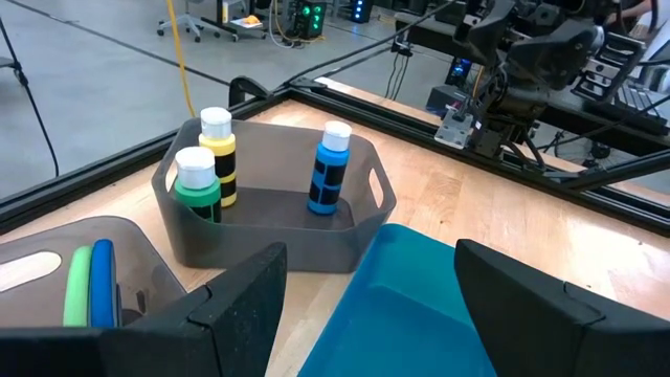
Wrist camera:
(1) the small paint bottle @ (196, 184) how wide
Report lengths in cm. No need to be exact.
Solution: 3
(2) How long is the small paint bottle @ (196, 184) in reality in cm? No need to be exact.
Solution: 5
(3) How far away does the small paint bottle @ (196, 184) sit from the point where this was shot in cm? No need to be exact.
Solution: 25
